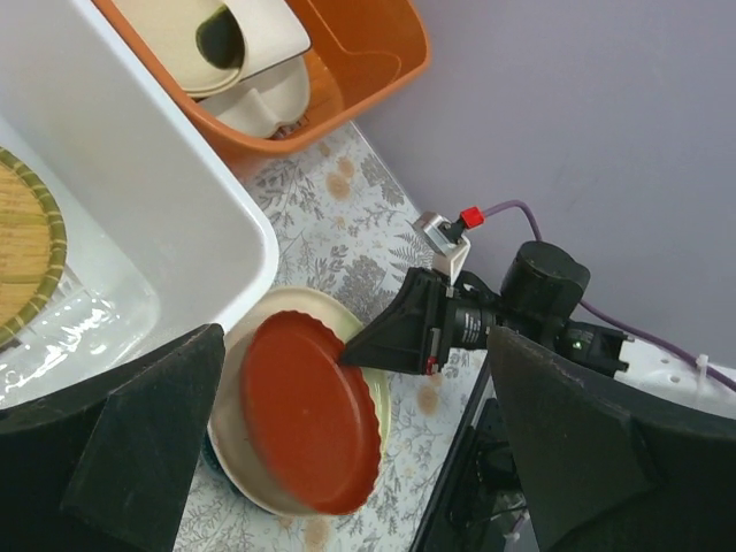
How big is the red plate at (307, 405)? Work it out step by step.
Actual size ≈ 17.5 cm
Edge pixels: (273, 316), (347, 513)
Size in the image = √((347 − 273)² + (513 − 316)²) = 210 px
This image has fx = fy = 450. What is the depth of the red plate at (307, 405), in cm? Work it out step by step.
Depth = focal length × actual size / size in the image = 450 × 17.5 / 210 = 37.5 cm
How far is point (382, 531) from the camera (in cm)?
47.6
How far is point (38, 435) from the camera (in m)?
0.064
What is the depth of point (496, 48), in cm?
55.8
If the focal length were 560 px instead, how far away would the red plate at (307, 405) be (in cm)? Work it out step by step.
Depth = focal length × actual size / size in the image = 560 × 17.5 / 210 = 46.7 cm
